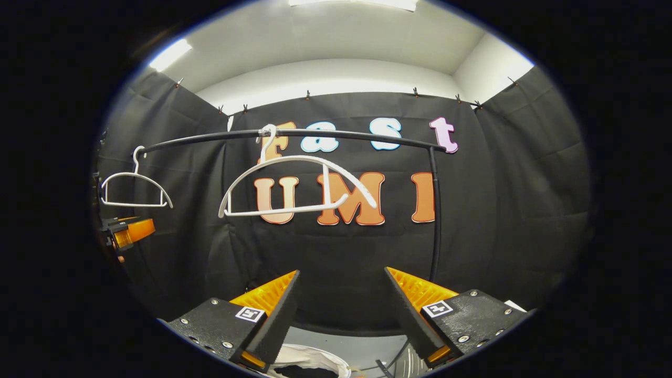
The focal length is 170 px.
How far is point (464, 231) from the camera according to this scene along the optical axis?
83.0 cm

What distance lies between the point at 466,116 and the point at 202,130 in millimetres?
2118

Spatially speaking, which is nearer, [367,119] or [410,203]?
[410,203]

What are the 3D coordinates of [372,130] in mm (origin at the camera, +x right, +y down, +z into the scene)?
(225, -461, 1004)

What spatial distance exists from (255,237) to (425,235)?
1087 mm

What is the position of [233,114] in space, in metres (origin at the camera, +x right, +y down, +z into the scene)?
(-0.983, -0.837, 1.188)

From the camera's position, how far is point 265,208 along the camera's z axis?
3.288 ft

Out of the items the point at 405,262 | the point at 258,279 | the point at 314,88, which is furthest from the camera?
the point at 314,88

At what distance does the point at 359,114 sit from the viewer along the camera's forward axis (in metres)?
1.045

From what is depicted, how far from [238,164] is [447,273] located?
171.2cm

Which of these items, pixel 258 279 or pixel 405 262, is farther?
pixel 258 279

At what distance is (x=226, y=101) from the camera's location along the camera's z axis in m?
1.347

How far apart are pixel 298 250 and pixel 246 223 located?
0.449 metres

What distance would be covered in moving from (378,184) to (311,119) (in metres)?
0.699

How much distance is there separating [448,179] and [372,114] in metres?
0.712

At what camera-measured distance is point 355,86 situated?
1.226 metres

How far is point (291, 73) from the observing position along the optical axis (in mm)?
1409

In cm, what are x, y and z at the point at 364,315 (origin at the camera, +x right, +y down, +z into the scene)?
(18.2, 96.1, 85.3)

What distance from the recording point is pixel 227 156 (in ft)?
3.617

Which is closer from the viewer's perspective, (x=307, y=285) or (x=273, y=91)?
(x=307, y=285)

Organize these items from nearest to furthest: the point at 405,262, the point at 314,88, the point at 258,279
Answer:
the point at 405,262, the point at 258,279, the point at 314,88

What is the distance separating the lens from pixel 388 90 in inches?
47.01

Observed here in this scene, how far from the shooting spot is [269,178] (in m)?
1.028
